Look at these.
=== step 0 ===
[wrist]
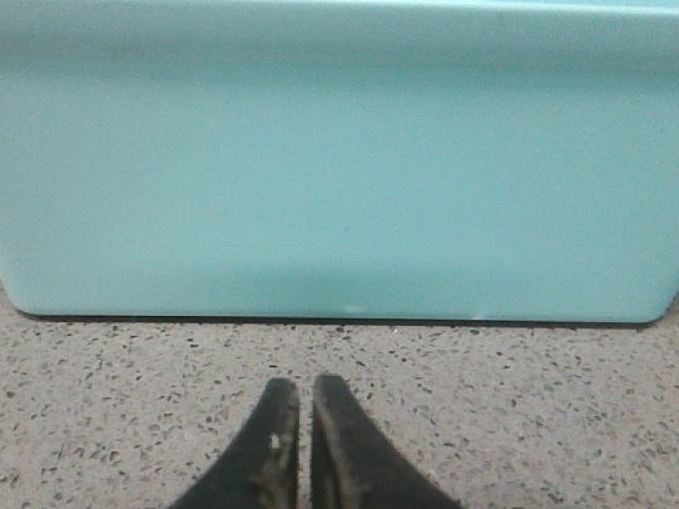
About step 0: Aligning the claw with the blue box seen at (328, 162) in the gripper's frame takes 0.8 centimeters right and 4.2 centimeters up.
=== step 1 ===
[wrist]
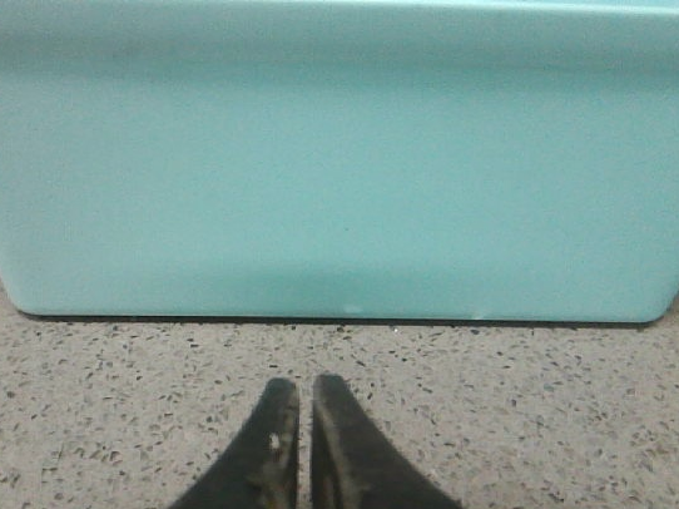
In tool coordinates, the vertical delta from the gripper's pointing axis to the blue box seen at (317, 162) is 4.2 centimeters up.
